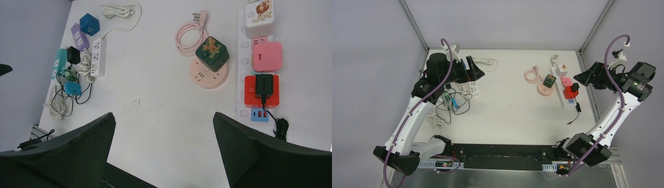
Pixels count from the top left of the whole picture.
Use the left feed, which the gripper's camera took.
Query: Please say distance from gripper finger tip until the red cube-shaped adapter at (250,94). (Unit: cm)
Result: The gap is 23.9 cm.
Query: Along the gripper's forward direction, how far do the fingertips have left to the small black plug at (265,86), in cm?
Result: Looks like 10.5 cm.
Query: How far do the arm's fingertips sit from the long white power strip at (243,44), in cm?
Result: 34.6 cm in a straight line.
